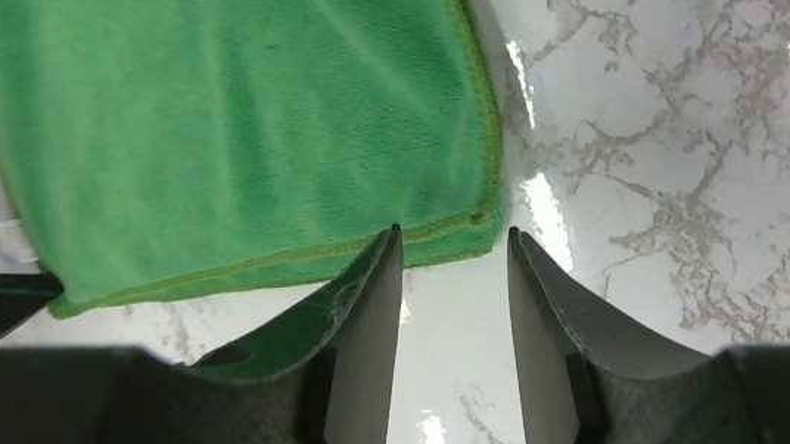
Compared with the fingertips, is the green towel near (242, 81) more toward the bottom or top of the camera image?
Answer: top
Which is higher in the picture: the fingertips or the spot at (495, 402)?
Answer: the fingertips
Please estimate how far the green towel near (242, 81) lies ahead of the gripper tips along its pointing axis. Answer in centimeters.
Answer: approx. 9 cm
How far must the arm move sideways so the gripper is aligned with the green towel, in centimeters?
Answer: left: 8 cm
